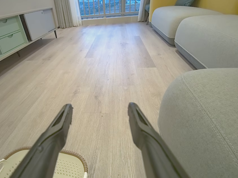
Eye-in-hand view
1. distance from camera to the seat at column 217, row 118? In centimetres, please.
Approximately 32.9 centimetres.
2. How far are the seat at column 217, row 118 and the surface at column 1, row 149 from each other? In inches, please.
Approximately 34.6 inches.
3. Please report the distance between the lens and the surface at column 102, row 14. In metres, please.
Approximately 3.870 metres.
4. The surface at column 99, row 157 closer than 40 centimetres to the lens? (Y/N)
N.
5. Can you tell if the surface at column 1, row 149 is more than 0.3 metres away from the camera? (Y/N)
Y.
